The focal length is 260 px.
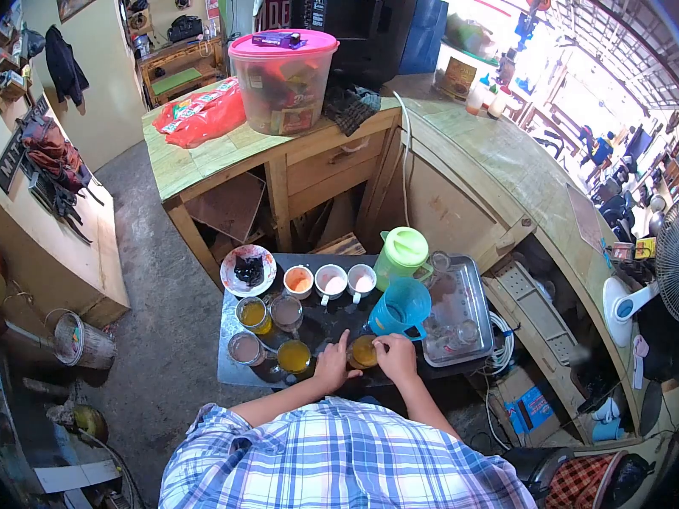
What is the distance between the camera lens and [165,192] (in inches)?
19.31

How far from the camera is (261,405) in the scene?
40.8cm

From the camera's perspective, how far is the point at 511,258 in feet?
2.632

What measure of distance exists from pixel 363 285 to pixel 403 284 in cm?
17.5

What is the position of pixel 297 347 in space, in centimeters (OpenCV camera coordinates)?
(-11.0, 24.6, 65.8)

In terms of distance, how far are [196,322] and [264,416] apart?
1.231 metres

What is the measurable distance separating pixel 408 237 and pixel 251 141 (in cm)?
46.4

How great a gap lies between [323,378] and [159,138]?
0.794 meters

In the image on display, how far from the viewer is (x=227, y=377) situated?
2.001 feet

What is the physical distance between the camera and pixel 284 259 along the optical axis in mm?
777

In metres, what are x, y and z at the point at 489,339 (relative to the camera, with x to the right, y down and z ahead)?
(0.494, 0.281, 0.728)

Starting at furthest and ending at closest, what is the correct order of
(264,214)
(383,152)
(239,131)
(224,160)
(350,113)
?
(383,152) → (264,214) → (350,113) → (239,131) → (224,160)

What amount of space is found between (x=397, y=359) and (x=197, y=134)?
2.379ft

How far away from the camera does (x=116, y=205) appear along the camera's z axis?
5.660 feet

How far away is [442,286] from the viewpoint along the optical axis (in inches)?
31.65

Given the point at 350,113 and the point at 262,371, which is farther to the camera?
the point at 350,113

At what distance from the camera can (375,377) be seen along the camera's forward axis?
2.111 feet

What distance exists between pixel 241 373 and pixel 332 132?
28.42 inches

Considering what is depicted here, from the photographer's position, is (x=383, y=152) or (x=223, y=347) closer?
(x=223, y=347)

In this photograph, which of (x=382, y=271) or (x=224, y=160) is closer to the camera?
(x=224, y=160)

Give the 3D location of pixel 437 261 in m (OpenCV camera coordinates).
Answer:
(0.281, 0.021, 0.714)

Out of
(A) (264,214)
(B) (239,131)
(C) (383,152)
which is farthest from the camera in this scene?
(C) (383,152)

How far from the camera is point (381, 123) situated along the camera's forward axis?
2.581 feet
